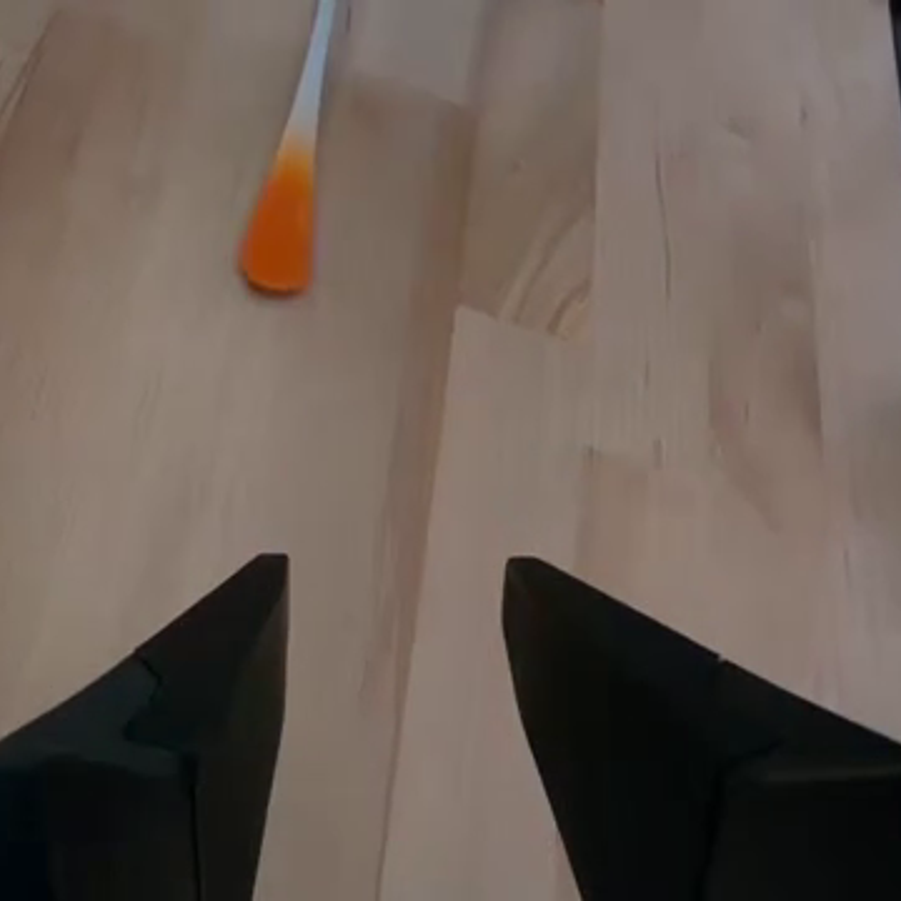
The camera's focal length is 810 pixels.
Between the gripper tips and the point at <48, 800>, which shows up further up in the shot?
the gripper tips
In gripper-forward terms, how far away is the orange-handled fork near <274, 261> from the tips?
5.6 inches
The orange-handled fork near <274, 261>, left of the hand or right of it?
left
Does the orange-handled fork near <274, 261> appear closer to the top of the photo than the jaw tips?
yes
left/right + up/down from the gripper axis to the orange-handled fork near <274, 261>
left 1.1 inches; up 1.1 inches
